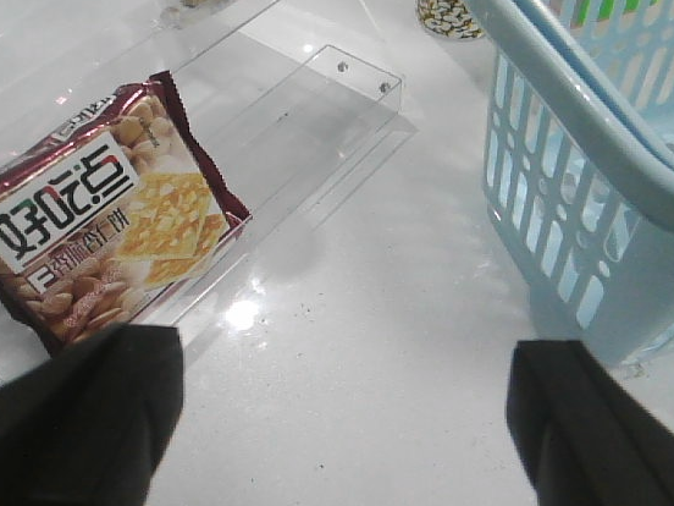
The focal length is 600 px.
1. What's the z-distance of the spot at (81, 25) from the camera? Tell me briefly.
Relative to the camera, the spot at (81, 25) sits at a depth of 58.3 centimetres.
2. What's the z-distance of the spot at (285, 391) from the camera? Tell me briefly.
Relative to the camera, the spot at (285, 391) sits at a depth of 36.2 centimetres.
3. What's the z-distance of the spot at (473, 191) from the camera? Tell me briefly.
Relative to the camera, the spot at (473, 191) sits at a depth of 44.5 centimetres.
4. What's the z-distance of the spot at (217, 0) from the camera? Tell me briefly.
Relative to the camera, the spot at (217, 0) sits at a depth of 38.8 centimetres.
